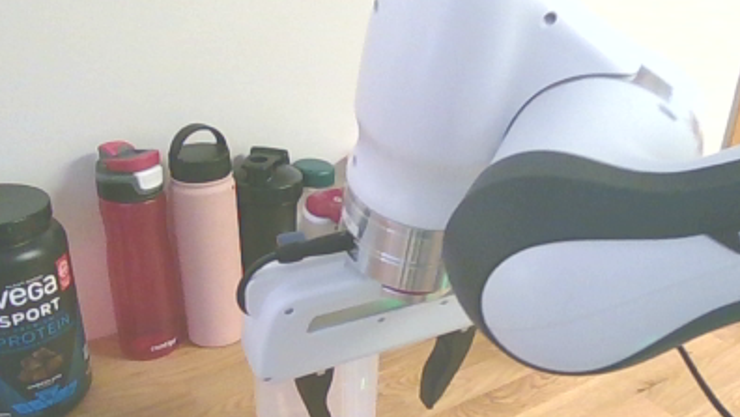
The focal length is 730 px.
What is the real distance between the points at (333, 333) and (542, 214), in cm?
21.2
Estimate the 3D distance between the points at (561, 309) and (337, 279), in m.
0.176
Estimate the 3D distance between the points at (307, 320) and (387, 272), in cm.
6.1
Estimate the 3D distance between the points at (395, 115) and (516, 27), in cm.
6.9
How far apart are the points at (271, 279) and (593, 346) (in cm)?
20.0
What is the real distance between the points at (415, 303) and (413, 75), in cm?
17.2
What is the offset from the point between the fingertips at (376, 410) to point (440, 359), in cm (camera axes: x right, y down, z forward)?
4.8, -4.2, -2.5
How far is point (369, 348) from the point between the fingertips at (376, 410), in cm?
10.7
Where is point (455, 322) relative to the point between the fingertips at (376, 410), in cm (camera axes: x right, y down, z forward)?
5.8, -7.3, -6.6
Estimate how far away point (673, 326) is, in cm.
27.6
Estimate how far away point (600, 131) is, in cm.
29.8
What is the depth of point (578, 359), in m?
0.288
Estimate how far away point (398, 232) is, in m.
0.386
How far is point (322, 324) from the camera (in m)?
0.434
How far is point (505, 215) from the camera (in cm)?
27.6
